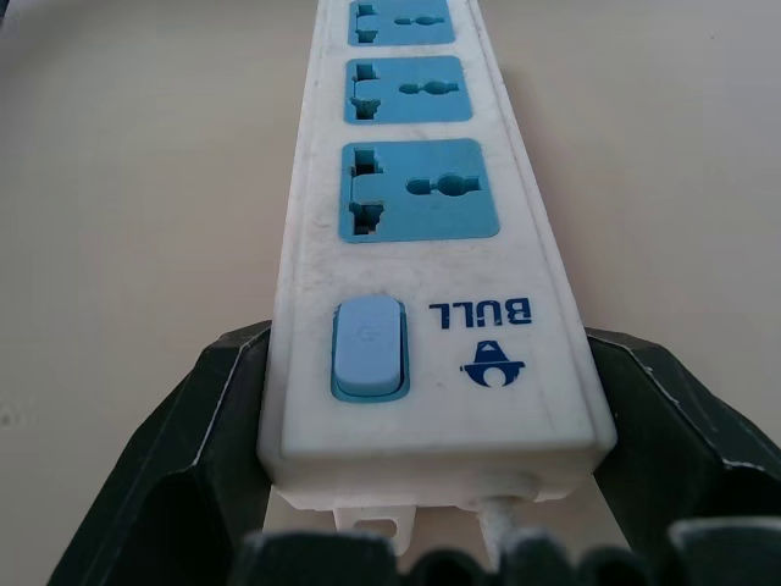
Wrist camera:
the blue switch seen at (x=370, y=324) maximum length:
1.8 cm
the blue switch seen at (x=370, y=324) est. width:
1.2 cm
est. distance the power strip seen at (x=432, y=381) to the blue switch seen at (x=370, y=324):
1.4 cm
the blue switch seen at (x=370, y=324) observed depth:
8.0 cm
